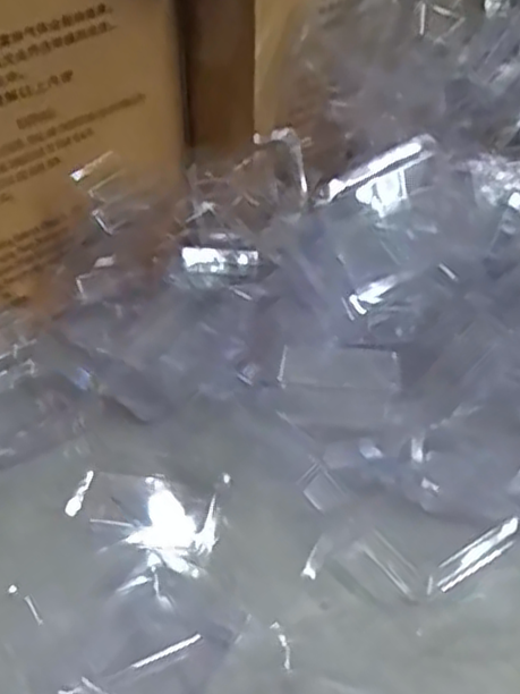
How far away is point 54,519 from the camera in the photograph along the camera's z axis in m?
0.462

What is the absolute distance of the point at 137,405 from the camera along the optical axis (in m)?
0.529

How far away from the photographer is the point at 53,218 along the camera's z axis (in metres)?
0.595

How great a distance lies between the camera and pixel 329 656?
1.309 feet

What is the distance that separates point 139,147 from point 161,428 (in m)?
0.238

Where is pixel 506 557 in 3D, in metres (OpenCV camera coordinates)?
(0.134, 0.118, 0.452)

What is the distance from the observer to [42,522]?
46.1 cm

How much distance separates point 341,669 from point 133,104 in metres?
0.428

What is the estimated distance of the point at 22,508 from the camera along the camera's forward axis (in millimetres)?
470

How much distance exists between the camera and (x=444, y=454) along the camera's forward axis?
48.0 cm

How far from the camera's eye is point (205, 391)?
1.716ft

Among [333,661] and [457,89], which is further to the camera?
[457,89]

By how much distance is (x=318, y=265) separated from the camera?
1.660ft

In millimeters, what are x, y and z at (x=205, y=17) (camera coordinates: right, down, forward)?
(-44, -244, 596)

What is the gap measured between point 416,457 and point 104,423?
0.676 ft

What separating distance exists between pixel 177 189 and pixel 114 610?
37.8 cm

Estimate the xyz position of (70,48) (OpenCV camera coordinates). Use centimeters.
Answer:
(-13.5, -20.9, 54.4)

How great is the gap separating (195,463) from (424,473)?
140mm

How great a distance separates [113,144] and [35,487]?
27.9cm
